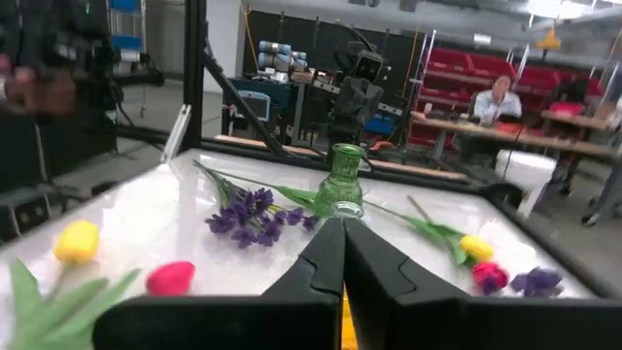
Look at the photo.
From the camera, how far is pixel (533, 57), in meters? 4.215
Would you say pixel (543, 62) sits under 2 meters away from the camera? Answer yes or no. No.
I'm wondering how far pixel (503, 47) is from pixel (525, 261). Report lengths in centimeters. 458.1
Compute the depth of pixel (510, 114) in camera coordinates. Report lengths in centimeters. 311.9
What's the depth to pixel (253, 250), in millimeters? 405
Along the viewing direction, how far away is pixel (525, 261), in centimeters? 48.7
